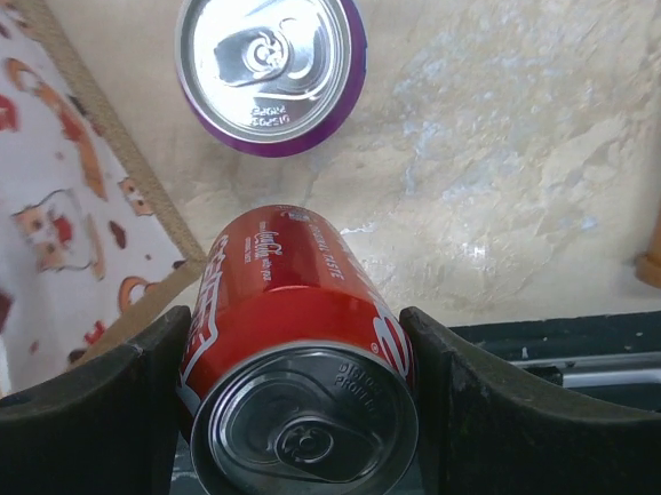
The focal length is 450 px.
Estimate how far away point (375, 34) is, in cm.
23.5
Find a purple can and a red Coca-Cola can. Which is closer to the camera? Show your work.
Purple can: pixel (270, 61), depth ≈ 13.8 cm
Red Coca-Cola can: pixel (299, 413), depth ≈ 10.2 cm
Depths: 10.2 < 13.8
Answer: red Coca-Cola can
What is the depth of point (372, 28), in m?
0.234
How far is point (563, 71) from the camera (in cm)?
23.7
